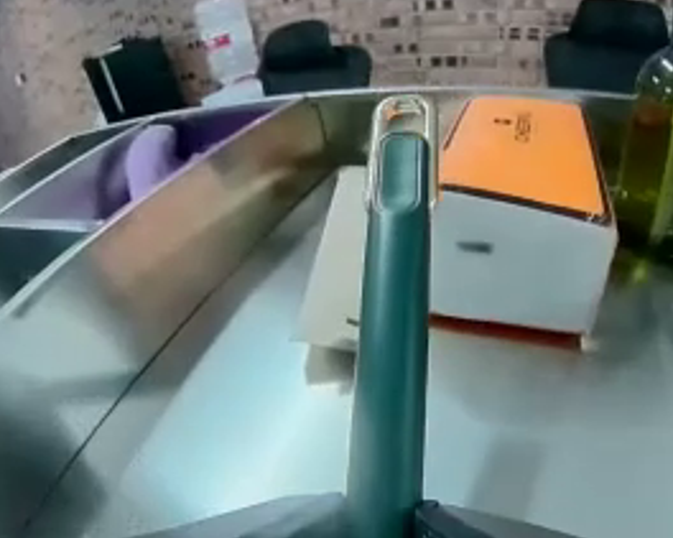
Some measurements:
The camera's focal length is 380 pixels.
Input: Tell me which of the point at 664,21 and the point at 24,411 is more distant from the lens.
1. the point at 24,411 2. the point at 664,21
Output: 2
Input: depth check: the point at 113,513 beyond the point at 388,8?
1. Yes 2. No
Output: 2
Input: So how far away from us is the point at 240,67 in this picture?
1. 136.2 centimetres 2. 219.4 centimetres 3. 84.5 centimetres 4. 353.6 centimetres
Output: 2
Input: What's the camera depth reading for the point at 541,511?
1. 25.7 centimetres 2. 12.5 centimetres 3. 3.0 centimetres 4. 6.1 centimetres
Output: 2
